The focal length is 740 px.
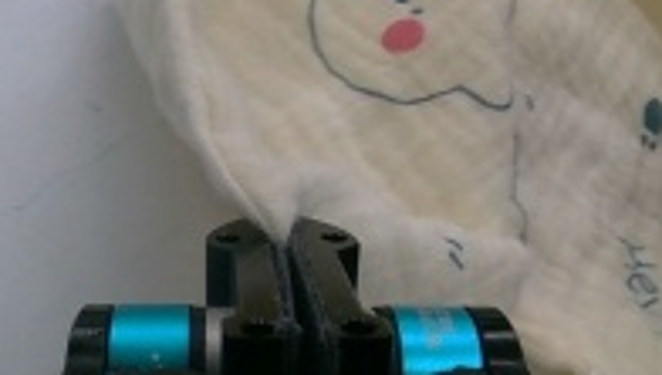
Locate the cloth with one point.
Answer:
[504,62]

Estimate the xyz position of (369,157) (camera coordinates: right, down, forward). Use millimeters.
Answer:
(7, -6, 149)

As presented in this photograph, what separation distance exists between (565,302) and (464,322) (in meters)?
0.094

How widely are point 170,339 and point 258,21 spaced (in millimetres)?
104

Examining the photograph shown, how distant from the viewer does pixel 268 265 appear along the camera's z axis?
0.096 metres

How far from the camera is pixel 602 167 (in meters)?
0.206

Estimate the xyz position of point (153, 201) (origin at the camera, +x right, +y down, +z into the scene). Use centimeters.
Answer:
(-3.9, 0.3, 15.9)

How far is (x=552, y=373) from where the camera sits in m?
0.145

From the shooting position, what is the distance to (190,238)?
156 millimetres

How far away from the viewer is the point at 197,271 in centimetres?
15.0

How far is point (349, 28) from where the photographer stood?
0.555 ft

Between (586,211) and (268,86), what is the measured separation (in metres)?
0.088

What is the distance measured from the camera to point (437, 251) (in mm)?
123

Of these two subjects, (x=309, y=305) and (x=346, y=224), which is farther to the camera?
(x=346, y=224)

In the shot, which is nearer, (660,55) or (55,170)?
(55,170)

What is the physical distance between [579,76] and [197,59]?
12.0 centimetres

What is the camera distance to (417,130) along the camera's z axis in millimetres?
157

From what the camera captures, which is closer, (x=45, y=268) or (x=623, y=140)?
(x=45, y=268)
